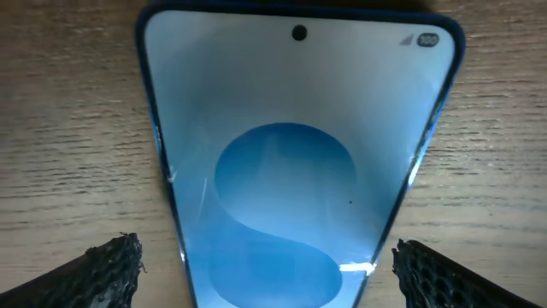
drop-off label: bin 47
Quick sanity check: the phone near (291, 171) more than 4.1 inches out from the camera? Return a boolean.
False

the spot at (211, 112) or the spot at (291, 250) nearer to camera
spot at (211, 112)

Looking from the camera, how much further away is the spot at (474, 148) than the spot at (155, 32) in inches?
0.9

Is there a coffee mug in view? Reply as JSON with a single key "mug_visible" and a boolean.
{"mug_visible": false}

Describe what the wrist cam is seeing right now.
A smartphone lies face up on a wood-grain surface with its screen lit, showing a pale background with a blue curvy shape. Two dark textured gripper fingers reach in from the lower left and lower right corners.

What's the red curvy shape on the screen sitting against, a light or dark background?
The shape is blue; background is light.

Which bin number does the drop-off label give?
The drop-off label gives bin 47.

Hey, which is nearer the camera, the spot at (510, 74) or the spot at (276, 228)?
spot at (510, 74)

